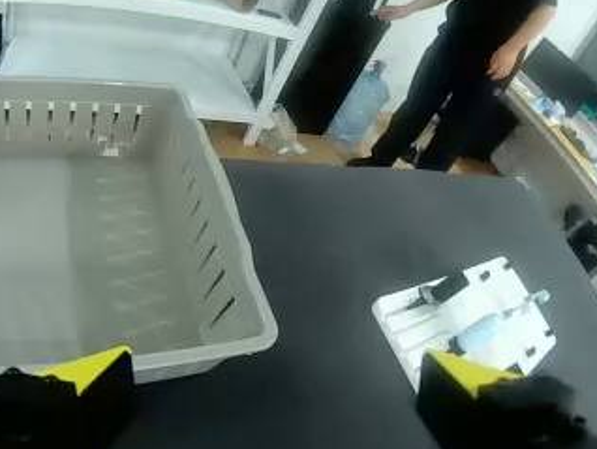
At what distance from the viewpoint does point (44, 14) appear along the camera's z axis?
50.55 inches

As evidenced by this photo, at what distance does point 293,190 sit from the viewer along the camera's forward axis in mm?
421

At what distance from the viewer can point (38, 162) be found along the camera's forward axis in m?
0.287

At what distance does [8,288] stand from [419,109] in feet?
5.009

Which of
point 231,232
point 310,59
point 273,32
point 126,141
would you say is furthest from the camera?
point 310,59

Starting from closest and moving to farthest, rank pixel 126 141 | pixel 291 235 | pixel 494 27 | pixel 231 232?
1. pixel 231 232
2. pixel 126 141
3. pixel 291 235
4. pixel 494 27

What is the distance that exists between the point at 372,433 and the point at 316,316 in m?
0.108

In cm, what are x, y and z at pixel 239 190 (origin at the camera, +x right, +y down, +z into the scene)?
(-5.8, -3.3, 38.2)

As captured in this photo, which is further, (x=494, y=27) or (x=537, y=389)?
(x=494, y=27)

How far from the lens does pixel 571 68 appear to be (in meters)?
2.049

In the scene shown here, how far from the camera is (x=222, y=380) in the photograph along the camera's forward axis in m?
0.251

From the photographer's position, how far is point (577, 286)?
0.643 metres

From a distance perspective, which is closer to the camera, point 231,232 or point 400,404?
point 231,232

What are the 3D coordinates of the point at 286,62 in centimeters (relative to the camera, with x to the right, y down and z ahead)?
(-4.3, -63.2, 146.0)

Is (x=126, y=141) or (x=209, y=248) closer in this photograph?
(x=209, y=248)

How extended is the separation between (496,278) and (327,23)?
4.734 ft

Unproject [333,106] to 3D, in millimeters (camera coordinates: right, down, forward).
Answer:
(175, -580, 1881)

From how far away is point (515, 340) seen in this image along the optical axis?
42.2cm

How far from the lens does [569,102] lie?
210.6 centimetres

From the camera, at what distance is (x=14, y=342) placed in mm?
196

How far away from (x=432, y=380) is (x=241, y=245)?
16.0 cm

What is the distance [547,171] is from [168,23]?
2432mm
